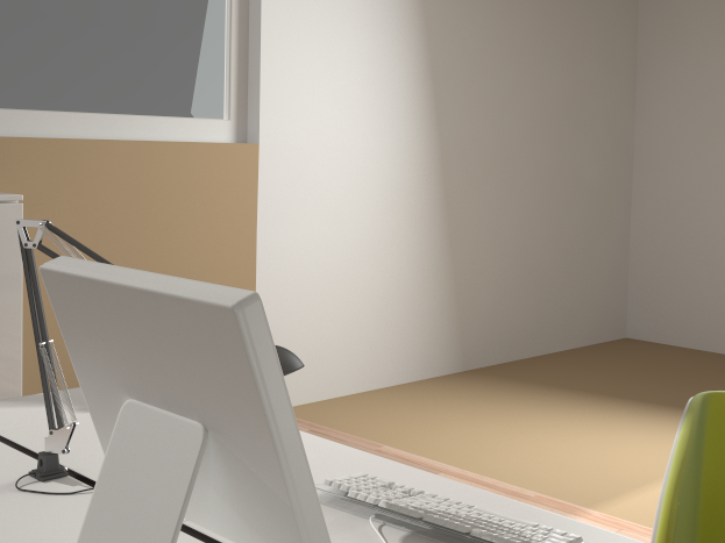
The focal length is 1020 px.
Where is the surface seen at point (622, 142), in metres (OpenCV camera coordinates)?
(1.80, -0.90, 7.00)

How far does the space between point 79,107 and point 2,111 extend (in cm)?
34

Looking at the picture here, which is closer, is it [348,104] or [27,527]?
[27,527]

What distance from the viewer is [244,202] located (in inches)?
191

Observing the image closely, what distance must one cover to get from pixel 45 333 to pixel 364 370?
12.3ft

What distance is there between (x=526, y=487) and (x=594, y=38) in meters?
3.69

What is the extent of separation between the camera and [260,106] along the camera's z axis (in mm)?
4858

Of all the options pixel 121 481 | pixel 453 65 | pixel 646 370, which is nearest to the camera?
pixel 121 481

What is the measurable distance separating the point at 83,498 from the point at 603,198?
5642mm

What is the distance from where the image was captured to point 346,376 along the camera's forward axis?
17.8 ft

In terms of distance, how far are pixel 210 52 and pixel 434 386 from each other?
219 centimetres

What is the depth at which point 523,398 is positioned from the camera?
5.44 metres

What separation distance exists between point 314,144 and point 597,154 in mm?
2499

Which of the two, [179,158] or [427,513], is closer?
[427,513]

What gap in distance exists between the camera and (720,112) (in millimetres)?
6616

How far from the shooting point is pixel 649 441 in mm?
4661

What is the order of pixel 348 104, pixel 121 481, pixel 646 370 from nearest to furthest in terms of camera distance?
pixel 121 481
pixel 348 104
pixel 646 370

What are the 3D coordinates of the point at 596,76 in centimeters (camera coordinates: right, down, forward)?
(156, -131, 672)

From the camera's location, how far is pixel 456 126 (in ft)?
19.1

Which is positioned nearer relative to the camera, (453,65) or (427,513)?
(427,513)

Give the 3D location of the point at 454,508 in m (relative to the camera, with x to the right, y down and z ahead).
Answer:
(0.15, 0.38, 1.67)

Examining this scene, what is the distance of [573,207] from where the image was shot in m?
6.69

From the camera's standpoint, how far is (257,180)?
4.90 meters
